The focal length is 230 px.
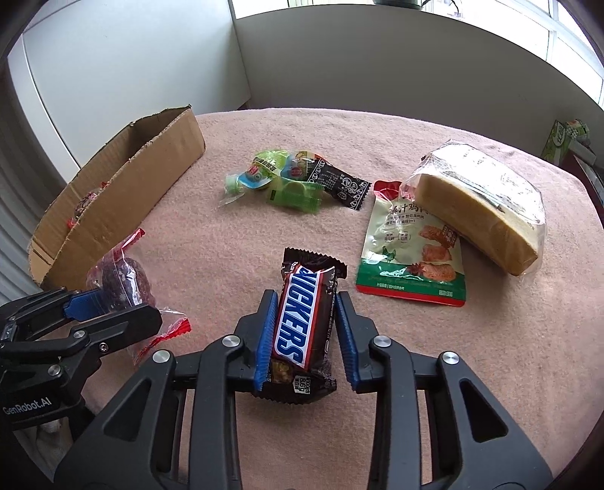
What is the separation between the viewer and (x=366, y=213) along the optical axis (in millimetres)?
174

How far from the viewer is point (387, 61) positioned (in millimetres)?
487

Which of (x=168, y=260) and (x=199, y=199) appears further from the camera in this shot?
(x=199, y=199)

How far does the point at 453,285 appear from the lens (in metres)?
0.125

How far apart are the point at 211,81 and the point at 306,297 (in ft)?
2.203

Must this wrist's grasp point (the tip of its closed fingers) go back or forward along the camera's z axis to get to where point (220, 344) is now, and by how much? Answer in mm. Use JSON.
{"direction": "back", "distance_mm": 55}

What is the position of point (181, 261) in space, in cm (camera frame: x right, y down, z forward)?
(-9.6, 1.9, 16.4)

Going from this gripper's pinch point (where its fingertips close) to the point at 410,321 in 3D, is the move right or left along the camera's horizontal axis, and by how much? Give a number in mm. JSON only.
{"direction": "right", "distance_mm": 62}

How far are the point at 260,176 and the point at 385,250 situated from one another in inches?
4.64

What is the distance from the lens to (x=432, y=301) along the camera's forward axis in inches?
4.83

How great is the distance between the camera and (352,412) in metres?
0.095

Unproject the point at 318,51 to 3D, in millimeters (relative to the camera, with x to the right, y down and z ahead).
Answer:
(45, -551, 522)

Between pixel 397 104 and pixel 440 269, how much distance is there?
66.2 centimetres

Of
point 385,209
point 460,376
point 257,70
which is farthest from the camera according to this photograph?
point 257,70

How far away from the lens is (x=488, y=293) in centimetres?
11.9

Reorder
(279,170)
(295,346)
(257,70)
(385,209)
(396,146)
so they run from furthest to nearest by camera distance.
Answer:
(257,70) > (396,146) > (279,170) > (385,209) > (295,346)

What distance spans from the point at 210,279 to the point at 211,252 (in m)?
0.023

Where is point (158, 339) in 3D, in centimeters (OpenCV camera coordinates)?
(-8.2, 5.7, 10.4)

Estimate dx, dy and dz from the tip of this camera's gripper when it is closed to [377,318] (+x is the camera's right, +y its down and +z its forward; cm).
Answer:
(4.2, 1.0, -0.5)

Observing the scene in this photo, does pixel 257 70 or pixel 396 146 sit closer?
pixel 396 146

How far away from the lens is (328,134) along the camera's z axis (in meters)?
0.246

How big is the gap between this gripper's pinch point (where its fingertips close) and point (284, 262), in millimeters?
26

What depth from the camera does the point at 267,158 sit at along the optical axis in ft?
0.656

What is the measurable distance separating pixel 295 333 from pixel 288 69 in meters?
0.764

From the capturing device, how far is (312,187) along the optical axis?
0.587 ft

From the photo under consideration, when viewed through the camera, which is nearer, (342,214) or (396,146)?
(342,214)

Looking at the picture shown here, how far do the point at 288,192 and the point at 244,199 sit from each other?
4.3cm
